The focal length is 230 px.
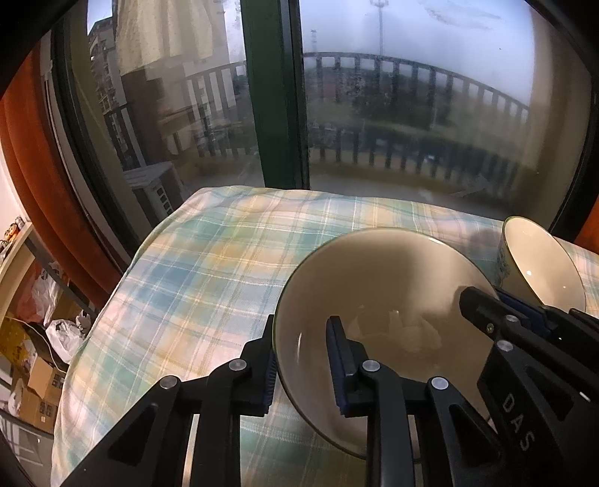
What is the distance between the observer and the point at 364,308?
0.145 m

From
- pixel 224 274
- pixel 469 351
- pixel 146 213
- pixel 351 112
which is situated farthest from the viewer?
pixel 146 213

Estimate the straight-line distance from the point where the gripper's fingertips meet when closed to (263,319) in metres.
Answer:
0.059

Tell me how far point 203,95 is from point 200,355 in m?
0.619

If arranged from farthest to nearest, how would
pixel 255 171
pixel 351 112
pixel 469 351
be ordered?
pixel 255 171, pixel 351 112, pixel 469 351

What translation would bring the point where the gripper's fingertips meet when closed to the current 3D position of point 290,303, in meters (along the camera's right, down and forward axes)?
(-0.005, -0.014, -0.018)

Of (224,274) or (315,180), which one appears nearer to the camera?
(224,274)

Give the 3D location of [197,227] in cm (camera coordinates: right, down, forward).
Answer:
(-12.9, -4.3, 26.2)

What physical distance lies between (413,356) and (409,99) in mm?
416

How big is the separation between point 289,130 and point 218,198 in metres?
0.182

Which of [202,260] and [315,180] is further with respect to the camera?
[315,180]

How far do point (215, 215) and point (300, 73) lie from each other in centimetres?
30.1

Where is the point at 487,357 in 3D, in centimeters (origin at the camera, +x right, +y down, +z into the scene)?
(10.1, 5.2, 8.7)

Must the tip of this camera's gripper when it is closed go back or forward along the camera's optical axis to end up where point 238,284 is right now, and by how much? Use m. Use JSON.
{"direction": "forward", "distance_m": 0.073}

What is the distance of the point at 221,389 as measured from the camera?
0.206 ft

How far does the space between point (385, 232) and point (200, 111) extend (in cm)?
63.1

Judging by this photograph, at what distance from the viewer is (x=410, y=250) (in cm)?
13.4

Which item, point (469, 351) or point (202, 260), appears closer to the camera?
point (469, 351)

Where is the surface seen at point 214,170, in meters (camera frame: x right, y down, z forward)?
(-0.284, -0.296, 0.666)

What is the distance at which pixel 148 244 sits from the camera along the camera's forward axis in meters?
0.248

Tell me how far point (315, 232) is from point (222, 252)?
100 millimetres

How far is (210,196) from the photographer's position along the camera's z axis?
30.3cm

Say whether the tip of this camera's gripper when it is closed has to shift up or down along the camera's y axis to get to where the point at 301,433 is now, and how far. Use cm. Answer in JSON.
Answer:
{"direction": "down", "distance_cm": 7.7}

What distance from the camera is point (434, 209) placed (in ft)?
0.861

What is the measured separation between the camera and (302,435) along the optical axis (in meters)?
0.119

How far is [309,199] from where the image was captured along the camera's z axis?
0.282m

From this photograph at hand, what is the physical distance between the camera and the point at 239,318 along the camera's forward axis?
181mm
